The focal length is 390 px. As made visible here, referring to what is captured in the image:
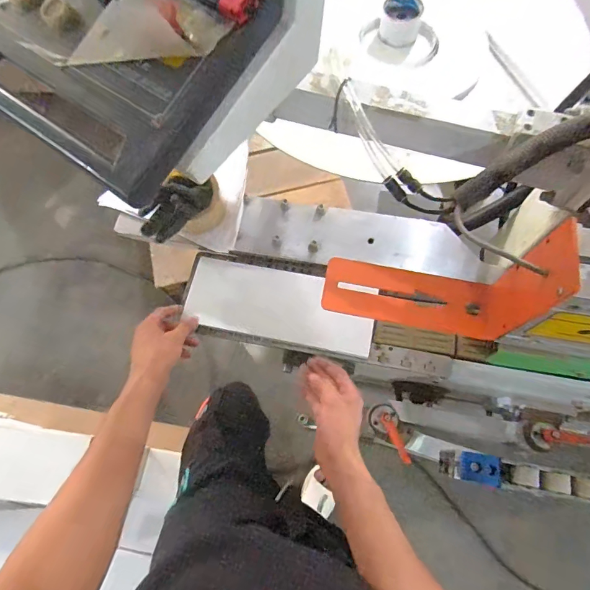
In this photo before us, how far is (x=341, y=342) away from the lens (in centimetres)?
59.9

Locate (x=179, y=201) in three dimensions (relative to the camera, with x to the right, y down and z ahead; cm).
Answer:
(-17.1, -13.8, 58.7)

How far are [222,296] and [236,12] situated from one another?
1.237 feet

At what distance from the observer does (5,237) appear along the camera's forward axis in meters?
1.705

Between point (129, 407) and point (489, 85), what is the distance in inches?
33.98

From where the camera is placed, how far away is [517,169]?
45.5 centimetres

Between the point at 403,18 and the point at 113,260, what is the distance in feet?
4.581

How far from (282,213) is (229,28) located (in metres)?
0.319

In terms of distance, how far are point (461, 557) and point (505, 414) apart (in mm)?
819

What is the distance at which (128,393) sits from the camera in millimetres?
468

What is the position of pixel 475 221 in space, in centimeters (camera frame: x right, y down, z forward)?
(33.1, -13.4, 72.1)

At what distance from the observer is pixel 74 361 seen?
161.0cm

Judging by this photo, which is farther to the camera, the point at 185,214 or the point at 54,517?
the point at 185,214

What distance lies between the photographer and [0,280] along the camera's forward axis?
1.678 metres

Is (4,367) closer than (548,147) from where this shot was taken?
No

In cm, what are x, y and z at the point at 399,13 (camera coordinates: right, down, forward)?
(21.5, -57.7, 81.8)

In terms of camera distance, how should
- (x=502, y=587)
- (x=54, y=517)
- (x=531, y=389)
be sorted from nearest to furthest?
(x=54, y=517), (x=531, y=389), (x=502, y=587)

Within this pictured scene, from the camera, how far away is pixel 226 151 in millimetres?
414

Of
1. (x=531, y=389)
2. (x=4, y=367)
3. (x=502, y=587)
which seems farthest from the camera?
(x=4, y=367)

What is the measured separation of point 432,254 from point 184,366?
103.6 cm

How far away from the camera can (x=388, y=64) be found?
32.67 inches

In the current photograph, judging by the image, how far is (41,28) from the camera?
0.427 m
